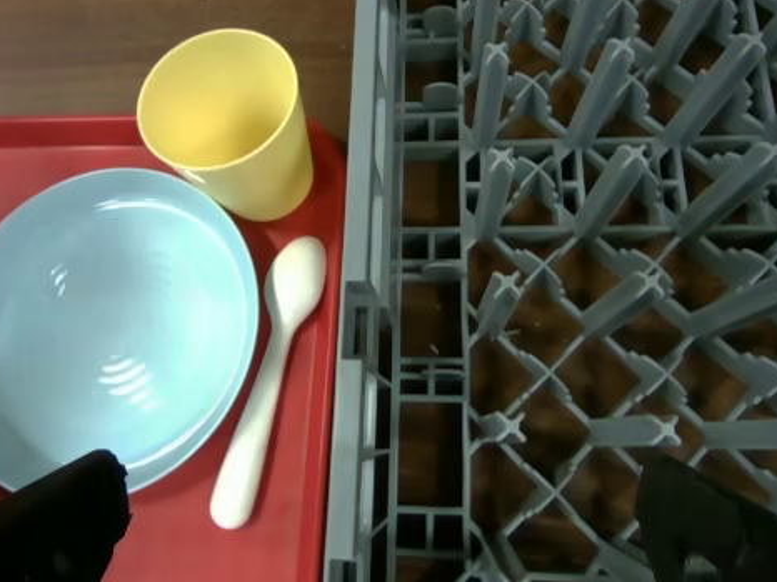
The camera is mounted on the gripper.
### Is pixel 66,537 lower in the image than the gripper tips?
Yes

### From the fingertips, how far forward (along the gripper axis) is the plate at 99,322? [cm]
Approx. 20.0 cm

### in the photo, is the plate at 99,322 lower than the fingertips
No

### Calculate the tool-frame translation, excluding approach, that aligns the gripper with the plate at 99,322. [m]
Left 0.163 m, then down 0.080 m

